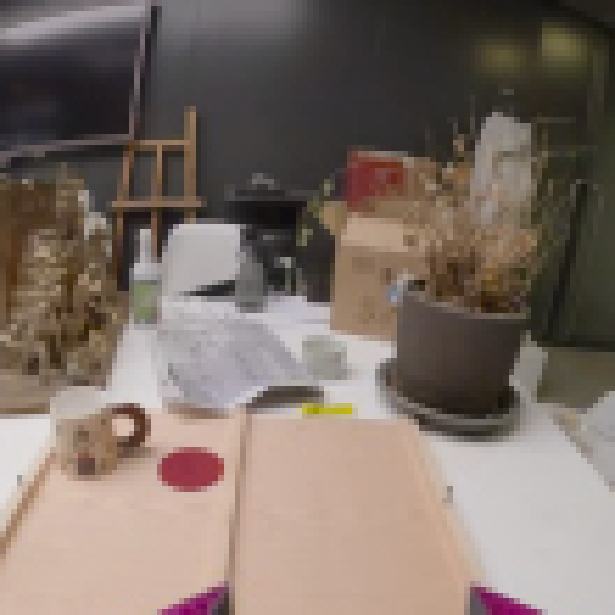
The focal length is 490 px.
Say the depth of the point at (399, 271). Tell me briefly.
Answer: From the lens, the point at (399, 271) is about 108.3 centimeters away.
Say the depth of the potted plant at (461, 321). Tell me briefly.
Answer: From the lens, the potted plant at (461, 321) is about 72.7 centimeters away.
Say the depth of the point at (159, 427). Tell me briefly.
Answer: From the lens, the point at (159, 427) is about 71.9 centimeters away.
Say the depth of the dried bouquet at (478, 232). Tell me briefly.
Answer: From the lens, the dried bouquet at (478, 232) is about 83.6 centimeters away.
